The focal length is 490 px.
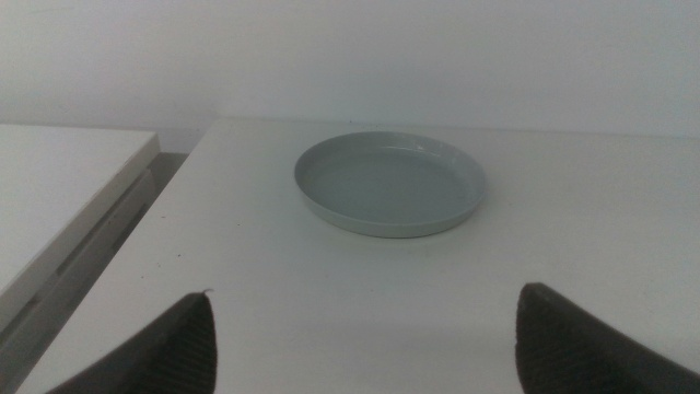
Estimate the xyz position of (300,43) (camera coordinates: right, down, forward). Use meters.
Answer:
(-0.063, -0.180, 0.570)

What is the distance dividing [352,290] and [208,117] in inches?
14.40

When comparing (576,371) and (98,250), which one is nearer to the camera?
(576,371)

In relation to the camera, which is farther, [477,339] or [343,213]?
[343,213]

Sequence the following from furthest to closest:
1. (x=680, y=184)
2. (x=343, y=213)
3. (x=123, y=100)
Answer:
1. (x=123, y=100)
2. (x=680, y=184)
3. (x=343, y=213)

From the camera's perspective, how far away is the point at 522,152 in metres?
0.560

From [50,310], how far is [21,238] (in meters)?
0.062

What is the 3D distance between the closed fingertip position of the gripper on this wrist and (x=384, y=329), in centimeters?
21.5

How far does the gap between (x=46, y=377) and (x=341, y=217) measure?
221mm

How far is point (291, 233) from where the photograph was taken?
0.414 metres

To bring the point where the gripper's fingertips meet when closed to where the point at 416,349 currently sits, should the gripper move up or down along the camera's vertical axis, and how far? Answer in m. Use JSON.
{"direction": "down", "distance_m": 0.066}

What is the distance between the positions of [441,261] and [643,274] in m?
0.153

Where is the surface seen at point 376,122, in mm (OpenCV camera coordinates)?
(27, -97, 617)

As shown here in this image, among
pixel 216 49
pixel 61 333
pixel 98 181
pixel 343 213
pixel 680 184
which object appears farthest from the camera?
pixel 216 49

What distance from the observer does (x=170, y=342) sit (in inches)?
3.63

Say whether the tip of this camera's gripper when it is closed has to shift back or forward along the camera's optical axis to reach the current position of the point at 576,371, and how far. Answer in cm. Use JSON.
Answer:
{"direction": "back", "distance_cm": 2.8}

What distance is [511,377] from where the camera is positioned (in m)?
0.296

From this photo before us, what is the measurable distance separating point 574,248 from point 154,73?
50.0 cm

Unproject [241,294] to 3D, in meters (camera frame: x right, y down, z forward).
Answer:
(-0.081, 0.067, 0.349)

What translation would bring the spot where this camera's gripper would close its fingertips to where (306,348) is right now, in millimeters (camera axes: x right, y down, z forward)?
(-34, 65, 191)

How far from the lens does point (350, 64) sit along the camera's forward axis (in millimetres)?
580

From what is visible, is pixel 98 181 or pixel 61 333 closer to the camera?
pixel 61 333

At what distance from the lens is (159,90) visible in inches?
23.93

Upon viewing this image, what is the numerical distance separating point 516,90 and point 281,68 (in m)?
0.280

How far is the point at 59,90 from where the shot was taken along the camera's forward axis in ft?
2.012

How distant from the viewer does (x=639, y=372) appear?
77mm

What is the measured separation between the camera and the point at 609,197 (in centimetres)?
47.8
